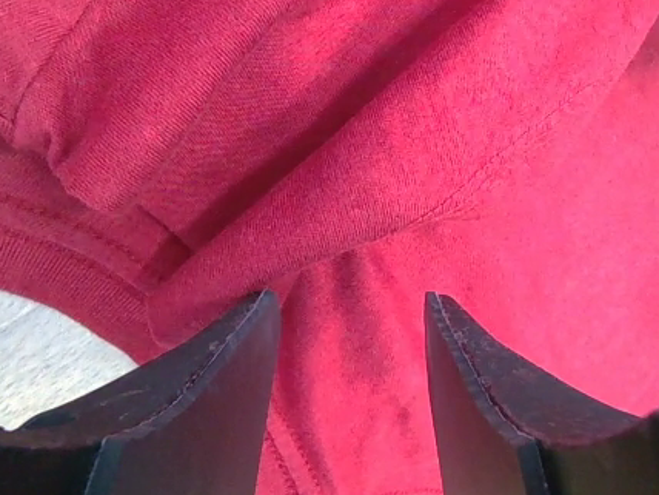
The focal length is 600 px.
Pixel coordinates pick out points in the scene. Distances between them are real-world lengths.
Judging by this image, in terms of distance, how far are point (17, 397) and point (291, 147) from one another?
0.334 feet

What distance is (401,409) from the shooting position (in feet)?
0.697

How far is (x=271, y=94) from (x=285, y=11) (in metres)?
0.020

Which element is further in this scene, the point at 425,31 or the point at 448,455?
the point at 425,31

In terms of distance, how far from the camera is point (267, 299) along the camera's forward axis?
0.141 metres

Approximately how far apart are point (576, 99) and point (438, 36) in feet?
0.130

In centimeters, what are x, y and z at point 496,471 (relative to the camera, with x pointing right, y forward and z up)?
(1.9, 6.7, -2.5)

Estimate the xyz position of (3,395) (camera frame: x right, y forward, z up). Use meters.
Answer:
(-0.088, 0.169, -0.040)

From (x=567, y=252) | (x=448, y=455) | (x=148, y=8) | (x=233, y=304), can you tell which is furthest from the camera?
(x=567, y=252)

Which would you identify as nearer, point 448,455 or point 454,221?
point 448,455

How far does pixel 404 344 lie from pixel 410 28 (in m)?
0.102

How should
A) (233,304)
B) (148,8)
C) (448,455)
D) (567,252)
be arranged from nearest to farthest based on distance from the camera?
(448,455) < (148,8) < (233,304) < (567,252)

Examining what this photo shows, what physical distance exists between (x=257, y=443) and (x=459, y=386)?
5.5 cm

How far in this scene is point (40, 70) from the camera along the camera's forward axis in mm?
131

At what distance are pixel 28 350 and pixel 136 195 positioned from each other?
0.200 ft

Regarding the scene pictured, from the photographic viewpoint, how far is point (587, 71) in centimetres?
14.8

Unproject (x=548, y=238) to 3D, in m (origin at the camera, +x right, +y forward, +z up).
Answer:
(0.080, 0.214, 0.003)

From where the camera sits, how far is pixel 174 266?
16.4 centimetres

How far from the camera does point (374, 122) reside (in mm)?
140

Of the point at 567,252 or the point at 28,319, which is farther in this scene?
the point at 567,252

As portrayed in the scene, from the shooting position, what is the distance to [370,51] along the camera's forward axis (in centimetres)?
15.4

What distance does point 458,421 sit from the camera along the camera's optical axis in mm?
95

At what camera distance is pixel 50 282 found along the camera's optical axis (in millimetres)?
157
